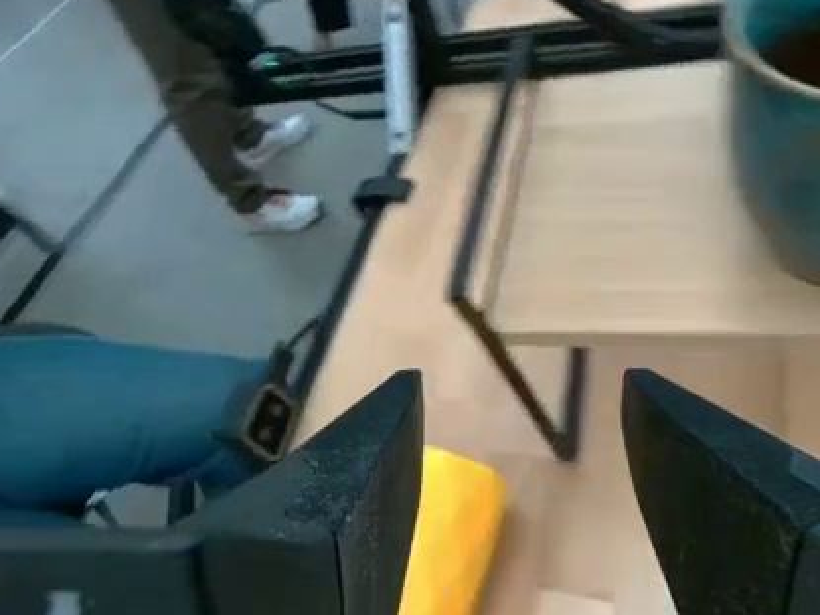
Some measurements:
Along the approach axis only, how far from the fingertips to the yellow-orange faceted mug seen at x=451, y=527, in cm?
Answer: 17.0 cm
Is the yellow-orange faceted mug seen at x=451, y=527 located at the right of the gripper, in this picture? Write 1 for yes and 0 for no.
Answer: 0
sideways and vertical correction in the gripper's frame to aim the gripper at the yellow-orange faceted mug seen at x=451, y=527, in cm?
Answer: 2.3 cm left, then 17.9 cm down
